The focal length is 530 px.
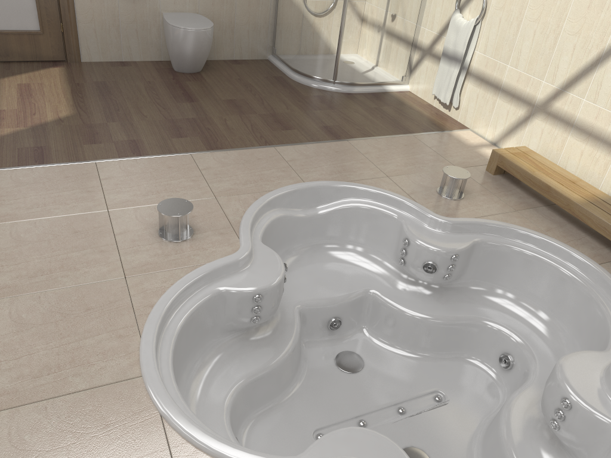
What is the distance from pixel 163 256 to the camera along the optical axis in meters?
2.16

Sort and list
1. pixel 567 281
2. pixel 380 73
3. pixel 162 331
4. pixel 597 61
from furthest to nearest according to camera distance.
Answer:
pixel 380 73 → pixel 597 61 → pixel 567 281 → pixel 162 331

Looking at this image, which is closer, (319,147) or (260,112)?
(319,147)

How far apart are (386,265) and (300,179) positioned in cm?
66

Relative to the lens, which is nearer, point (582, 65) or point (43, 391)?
point (43, 391)

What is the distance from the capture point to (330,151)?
10.5 feet

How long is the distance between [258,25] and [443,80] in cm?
165

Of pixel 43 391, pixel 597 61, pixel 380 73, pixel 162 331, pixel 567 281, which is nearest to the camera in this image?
pixel 43 391

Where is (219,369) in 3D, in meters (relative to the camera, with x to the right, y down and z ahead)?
(-0.35, 0.58, 2.19)

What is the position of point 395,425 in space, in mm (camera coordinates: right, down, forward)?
(403, 877, 2361)

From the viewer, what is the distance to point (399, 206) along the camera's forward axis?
2.77 m

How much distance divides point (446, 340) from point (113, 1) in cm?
334

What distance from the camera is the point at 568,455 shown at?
1.96m

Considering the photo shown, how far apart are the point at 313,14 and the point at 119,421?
3.30 m

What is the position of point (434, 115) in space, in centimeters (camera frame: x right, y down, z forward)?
(96, -84, 391)

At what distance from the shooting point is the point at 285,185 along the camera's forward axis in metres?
2.77

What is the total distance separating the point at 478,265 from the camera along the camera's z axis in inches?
107

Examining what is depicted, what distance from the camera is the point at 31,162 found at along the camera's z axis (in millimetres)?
2679

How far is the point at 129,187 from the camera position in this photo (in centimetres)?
258

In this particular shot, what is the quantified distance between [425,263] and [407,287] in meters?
0.24

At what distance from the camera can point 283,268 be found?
2265mm

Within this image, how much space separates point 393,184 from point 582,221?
962 mm

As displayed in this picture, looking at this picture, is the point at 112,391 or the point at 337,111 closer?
the point at 112,391
